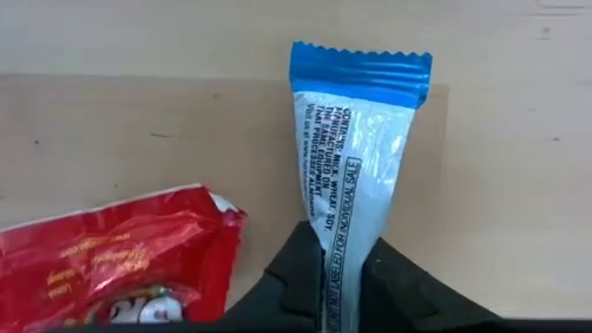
The distance from the camera to the blue-and-silver candy @ (352, 165) is 3.4 inches.
The red candy @ (98, 279) sits 4.0 inches from the camera.
From where the picture was taken, the spot at (591, 121) is about 4.4 inches away.
The distance from the camera to the spot at (567, 317) is 4.9 inches.
